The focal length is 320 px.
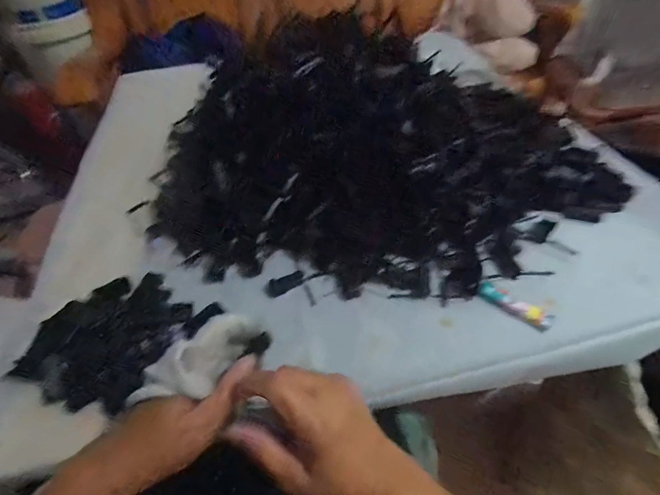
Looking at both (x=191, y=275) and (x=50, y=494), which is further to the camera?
(x=191, y=275)

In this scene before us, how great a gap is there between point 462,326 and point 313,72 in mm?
352

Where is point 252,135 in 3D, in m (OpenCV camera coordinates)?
(-0.104, -0.152, 0.434)

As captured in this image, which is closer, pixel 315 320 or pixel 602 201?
pixel 315 320

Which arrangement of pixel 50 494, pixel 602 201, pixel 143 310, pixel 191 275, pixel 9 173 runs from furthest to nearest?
1. pixel 9 173
2. pixel 602 201
3. pixel 191 275
4. pixel 143 310
5. pixel 50 494

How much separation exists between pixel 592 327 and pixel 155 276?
52.5 cm

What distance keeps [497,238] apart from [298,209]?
267 mm

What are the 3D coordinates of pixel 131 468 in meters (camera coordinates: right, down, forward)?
(-0.132, 0.147, 0.214)

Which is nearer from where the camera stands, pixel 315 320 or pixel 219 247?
pixel 315 320

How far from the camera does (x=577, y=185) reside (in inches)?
18.59

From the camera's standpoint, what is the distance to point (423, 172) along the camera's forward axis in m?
0.410

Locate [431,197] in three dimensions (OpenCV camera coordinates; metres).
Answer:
(0.130, -0.064, 0.413)

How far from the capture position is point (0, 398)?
32.3cm

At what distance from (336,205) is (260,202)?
0.342ft

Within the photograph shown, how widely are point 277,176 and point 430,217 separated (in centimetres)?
20.9

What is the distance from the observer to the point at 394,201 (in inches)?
16.22

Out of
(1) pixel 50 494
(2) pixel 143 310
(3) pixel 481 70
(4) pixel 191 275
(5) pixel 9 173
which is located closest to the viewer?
(1) pixel 50 494

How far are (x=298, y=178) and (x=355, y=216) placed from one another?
92 millimetres

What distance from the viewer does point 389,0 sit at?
4.469 feet

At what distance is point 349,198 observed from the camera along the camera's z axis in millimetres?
420

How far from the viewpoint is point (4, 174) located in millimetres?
1040

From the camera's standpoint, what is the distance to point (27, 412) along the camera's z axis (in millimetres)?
318

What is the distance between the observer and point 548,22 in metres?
1.195
